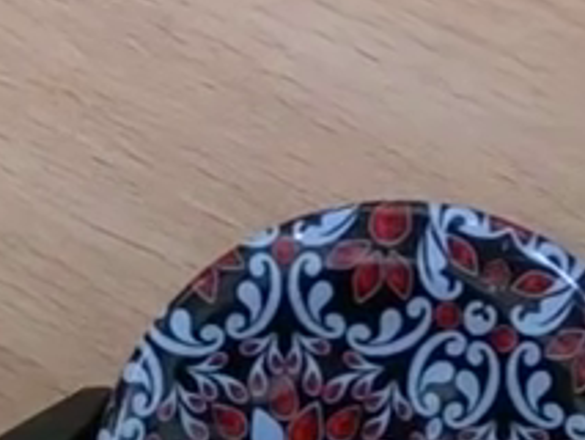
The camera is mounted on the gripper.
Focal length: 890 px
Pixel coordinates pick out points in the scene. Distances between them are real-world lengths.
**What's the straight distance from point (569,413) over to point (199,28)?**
about 7.5 cm

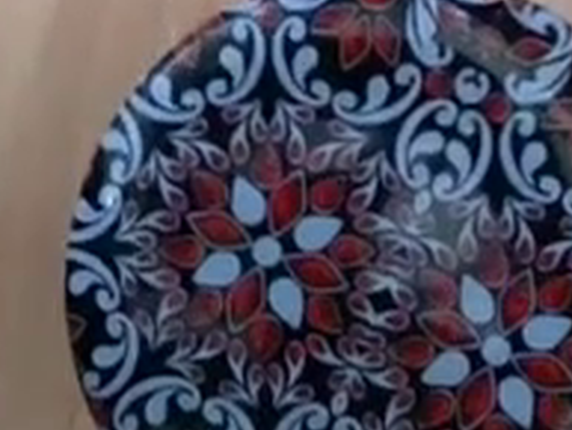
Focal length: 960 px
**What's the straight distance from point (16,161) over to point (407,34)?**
about 6.3 cm

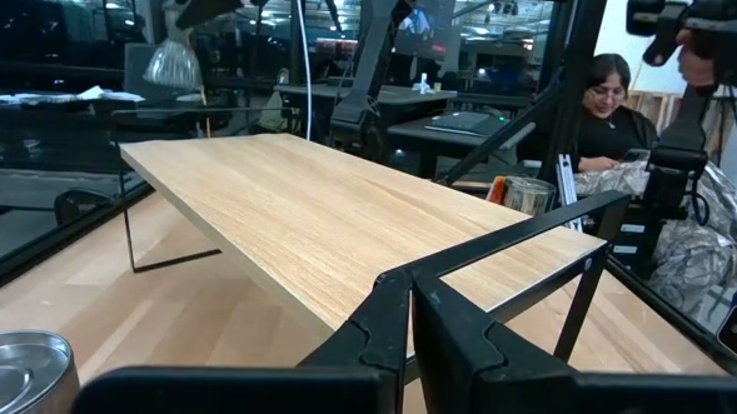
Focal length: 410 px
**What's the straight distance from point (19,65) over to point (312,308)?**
about 426.7 cm

